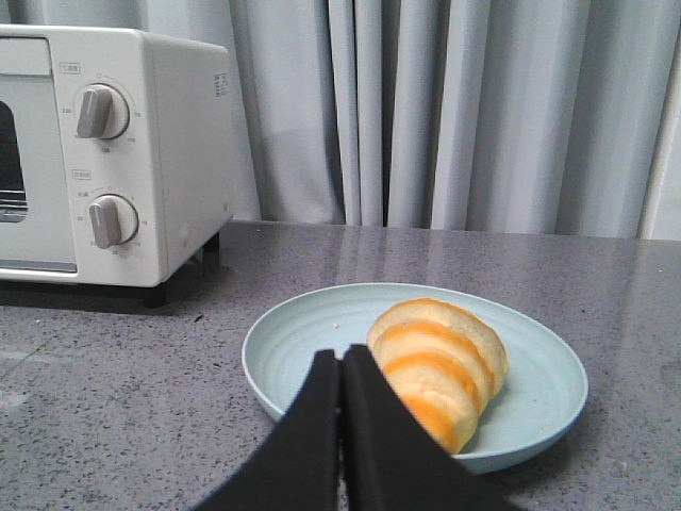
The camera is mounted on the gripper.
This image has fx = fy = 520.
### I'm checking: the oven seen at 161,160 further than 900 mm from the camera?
No

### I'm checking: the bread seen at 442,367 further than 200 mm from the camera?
Yes

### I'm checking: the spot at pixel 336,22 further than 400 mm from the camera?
Yes

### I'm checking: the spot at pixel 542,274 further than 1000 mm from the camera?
No

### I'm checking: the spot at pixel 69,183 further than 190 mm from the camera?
Yes

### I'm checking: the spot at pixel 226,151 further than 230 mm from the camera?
Yes

